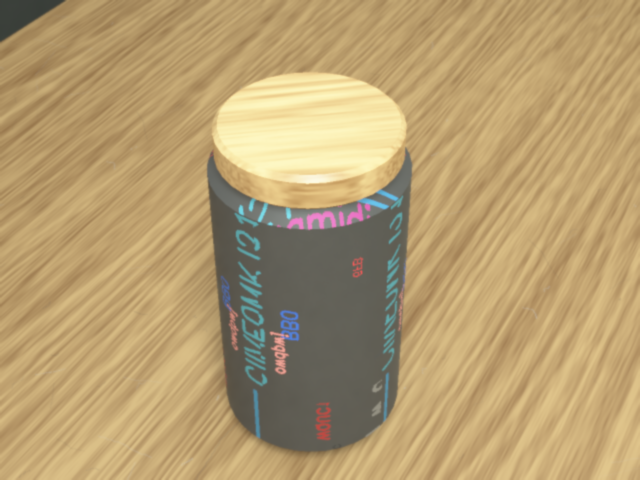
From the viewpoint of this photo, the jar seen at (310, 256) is fifteen inches away.
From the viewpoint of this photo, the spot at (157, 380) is nineteen inches away.
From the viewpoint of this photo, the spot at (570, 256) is twenty-two inches away.
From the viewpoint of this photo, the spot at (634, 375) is nineteen inches away.
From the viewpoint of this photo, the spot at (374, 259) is fifteen inches away.
